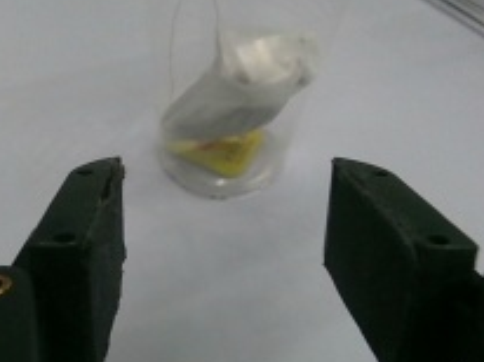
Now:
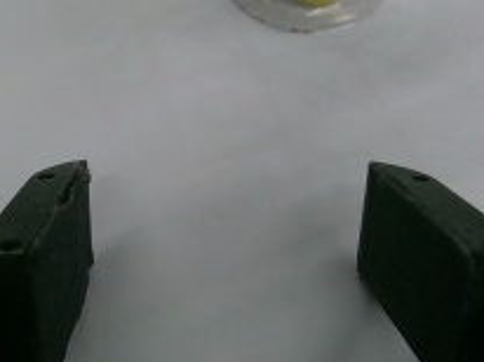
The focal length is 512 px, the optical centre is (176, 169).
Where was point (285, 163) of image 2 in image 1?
[205, 311]
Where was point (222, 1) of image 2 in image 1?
[156, 171]
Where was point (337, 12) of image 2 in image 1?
[246, 181]
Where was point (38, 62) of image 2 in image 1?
[6, 226]
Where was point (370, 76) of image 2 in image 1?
[271, 235]
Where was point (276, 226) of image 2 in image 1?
out of view
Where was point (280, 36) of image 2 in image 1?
[202, 202]
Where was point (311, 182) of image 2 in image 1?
[225, 327]
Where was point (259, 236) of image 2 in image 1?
out of view
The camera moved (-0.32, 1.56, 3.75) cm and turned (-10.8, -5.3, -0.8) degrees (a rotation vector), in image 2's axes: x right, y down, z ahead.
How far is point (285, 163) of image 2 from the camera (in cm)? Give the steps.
Same point in image 1: (205, 311)
Lens distortion: small
With the camera's turn undone = (205, 311) rotated by (10.8, 5.3, 0.8) degrees = (250, 213)
Disparity in y = 213 - 163 = 50 px
Pixels from centre = 213 - 169 = 44 px
Depth = (focal length · move down - pixels from centre · move ahead) / disparity = (512 · 1.56 - 44 · 3.75) / 50 = (798.72 - 165) / 50 = 633.72 / 50 = 12.7 cm
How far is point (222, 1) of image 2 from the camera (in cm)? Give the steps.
Same point in image 1: (156, 171)
Lens distortion: small
With the camera's turn undone = (156, 171) rotated by (10.8, 5.3, 0.8) degrees = (204, 73)
Disparity in y = 73 - 1 = 72 px
Pixels from centre = 73 - 169 = -96 px
Depth = (focal length · move down - pixels from centre · move ahead) / disparity = (512 · 1.56 - (-96) · 3.75) / 72 = (798.72 - (-360)) / 72 = 1158.72 / 72 = 16.1 cm
